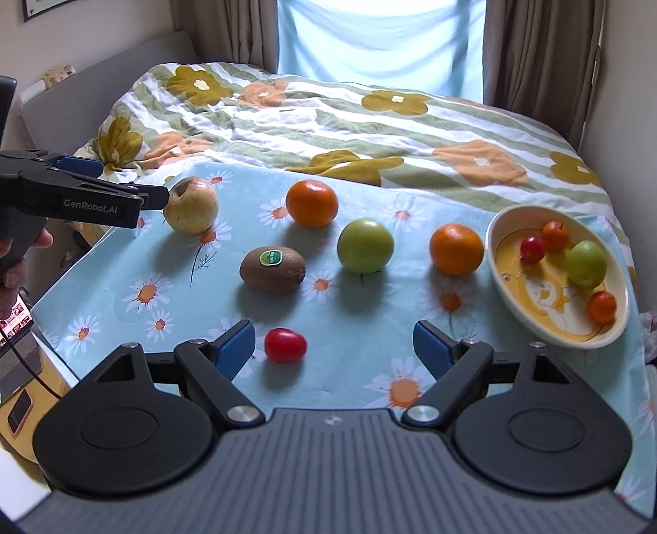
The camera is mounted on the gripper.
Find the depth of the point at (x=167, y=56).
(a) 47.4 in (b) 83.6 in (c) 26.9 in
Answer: a
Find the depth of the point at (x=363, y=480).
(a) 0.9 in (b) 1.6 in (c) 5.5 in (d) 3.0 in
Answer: b
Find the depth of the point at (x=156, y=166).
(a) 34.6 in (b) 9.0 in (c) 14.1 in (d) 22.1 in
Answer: a
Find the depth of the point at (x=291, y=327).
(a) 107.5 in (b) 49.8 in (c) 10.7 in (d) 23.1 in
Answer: c
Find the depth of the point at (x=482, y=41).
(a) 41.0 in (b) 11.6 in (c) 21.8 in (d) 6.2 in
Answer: a
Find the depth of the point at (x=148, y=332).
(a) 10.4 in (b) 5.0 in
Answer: a
